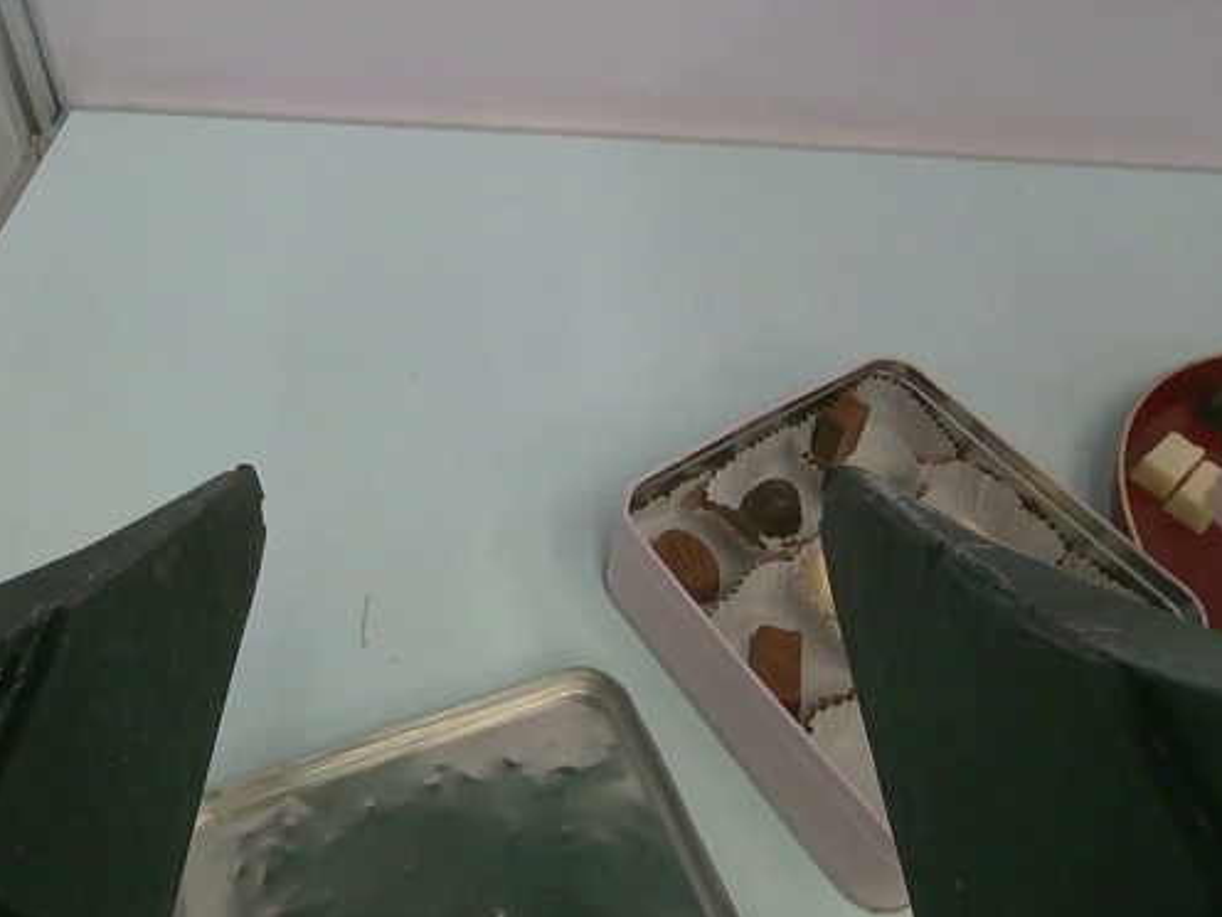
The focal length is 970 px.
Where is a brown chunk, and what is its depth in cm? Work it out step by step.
Pixel: (841, 427)
Opposite edges: (815, 456), (866, 405)
Size in pixels = sqrt((866 - 815)^2 + (456 - 405)^2) = 72 px
True size ≈ 3.4 cm
Depth = focal length * true size / size in pixels = 970 * 3.4 / 72 = 45.8 cm
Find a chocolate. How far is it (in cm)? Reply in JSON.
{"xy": [769, 506], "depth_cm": 45.2}
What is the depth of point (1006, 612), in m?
0.089
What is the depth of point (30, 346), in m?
0.506
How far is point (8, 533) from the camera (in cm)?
42.7
